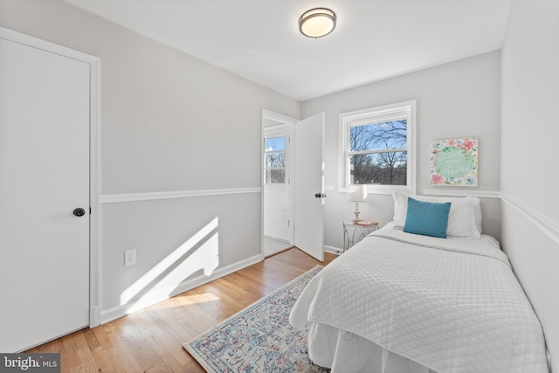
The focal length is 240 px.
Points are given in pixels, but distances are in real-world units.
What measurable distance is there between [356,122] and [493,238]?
2095 mm

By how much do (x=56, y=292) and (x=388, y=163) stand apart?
3.61 meters

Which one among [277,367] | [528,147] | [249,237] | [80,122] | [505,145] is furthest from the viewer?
[249,237]

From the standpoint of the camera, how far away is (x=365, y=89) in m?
3.34

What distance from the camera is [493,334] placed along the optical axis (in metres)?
0.98

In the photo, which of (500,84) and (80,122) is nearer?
(80,122)

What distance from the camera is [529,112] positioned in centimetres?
125

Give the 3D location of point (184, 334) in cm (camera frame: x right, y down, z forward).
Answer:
(-72, 113, 183)

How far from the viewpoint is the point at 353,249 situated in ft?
6.08

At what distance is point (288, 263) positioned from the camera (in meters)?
3.31

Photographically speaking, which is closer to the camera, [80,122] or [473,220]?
[80,122]

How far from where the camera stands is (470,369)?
3.26ft

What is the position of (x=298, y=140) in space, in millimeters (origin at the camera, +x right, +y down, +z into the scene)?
(299, -736, 3820)

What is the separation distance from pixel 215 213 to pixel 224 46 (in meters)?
1.76

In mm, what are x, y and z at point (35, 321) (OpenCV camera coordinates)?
(-1686, 935, 1659)

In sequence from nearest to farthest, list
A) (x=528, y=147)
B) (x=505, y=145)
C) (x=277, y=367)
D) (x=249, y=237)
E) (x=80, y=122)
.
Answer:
(x=528, y=147)
(x=277, y=367)
(x=80, y=122)
(x=505, y=145)
(x=249, y=237)

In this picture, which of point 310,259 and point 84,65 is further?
point 310,259

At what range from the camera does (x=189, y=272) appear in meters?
2.57

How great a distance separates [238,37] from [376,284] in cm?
230

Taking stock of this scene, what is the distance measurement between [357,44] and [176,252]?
273 cm

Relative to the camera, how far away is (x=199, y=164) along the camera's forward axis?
2.64 m

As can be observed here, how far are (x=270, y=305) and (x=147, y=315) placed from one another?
1.07 m

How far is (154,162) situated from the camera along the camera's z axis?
7.45ft
